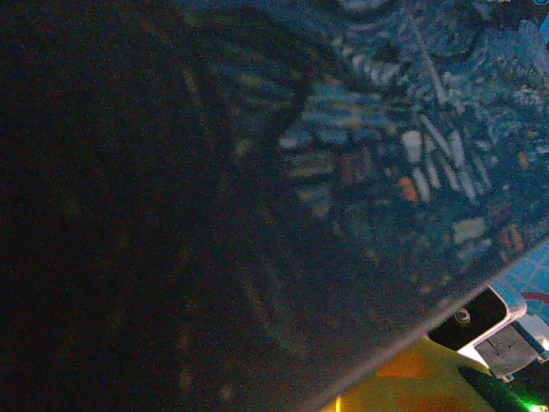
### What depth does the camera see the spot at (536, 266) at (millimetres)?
585mm

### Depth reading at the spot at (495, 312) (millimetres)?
145mm

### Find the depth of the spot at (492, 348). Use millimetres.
144mm

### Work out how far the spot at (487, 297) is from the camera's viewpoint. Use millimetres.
149mm

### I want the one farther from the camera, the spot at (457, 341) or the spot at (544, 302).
the spot at (544, 302)

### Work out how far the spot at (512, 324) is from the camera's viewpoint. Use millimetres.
140mm

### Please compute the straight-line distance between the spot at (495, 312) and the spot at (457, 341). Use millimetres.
24mm

